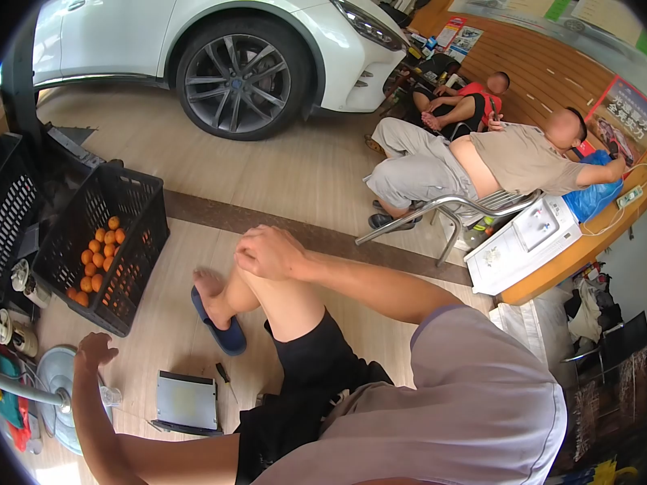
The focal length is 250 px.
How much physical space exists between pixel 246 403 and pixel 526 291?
162.8cm

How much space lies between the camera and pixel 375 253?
3.967ft

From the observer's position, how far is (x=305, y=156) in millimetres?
1427

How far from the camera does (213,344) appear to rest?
0.701 m

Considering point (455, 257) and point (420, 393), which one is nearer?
point (420, 393)

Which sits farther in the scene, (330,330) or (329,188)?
(329,188)

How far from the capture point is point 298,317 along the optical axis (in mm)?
437

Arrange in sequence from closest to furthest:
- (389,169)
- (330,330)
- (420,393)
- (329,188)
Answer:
(420,393), (330,330), (389,169), (329,188)

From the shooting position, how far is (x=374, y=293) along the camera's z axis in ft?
1.228

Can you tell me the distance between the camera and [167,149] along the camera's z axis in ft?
3.406

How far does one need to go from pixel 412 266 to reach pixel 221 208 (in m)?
1.008

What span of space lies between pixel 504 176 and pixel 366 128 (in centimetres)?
132.2

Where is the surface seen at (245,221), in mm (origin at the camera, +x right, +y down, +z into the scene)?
(-335, -90, 1029)

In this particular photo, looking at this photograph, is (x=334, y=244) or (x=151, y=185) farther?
(x=334, y=244)

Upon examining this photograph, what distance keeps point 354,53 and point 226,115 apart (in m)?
0.736

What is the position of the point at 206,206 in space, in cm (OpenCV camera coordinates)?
(-51.8, -16.3, 100.6)

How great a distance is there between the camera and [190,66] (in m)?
0.850

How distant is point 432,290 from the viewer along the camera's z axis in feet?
1.166

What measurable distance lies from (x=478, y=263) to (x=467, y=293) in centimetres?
20.6

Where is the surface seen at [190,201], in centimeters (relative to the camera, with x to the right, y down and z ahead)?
(-59.4, -18.7, 98.5)

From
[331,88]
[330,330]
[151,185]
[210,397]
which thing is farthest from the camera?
[331,88]

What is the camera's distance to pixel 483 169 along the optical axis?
0.862 m

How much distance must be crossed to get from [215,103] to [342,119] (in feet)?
3.289
